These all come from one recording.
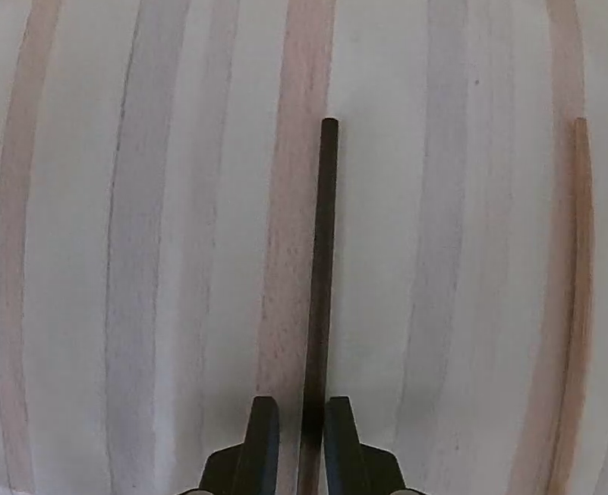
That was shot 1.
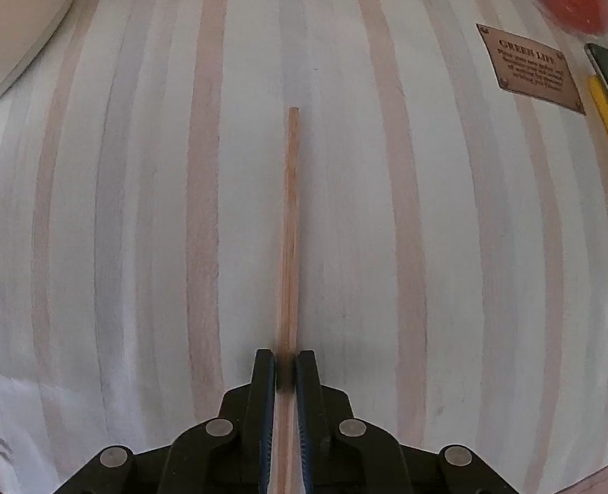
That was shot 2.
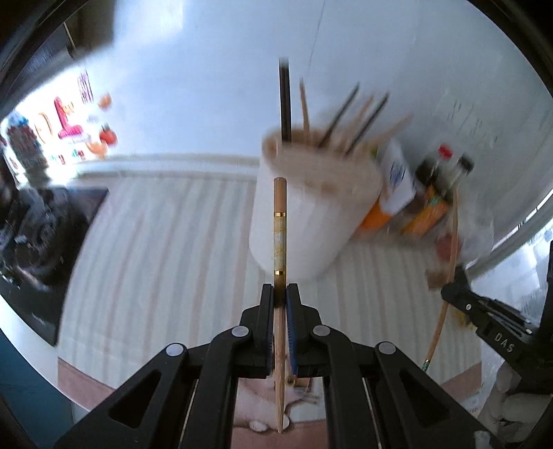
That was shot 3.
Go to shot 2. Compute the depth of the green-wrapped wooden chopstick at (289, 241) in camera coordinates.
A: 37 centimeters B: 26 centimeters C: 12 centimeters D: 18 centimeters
C
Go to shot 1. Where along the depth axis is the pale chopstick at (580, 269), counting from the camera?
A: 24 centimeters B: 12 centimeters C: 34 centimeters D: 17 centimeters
B
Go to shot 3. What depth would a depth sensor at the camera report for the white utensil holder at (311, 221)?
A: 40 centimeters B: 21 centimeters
B
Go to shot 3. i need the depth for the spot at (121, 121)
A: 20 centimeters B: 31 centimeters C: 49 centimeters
B
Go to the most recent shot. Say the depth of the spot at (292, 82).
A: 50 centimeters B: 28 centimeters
B
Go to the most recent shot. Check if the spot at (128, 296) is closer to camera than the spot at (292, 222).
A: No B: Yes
A
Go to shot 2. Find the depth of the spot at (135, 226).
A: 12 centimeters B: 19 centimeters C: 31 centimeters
A
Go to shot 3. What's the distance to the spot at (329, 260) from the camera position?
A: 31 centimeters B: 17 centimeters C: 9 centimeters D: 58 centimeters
A
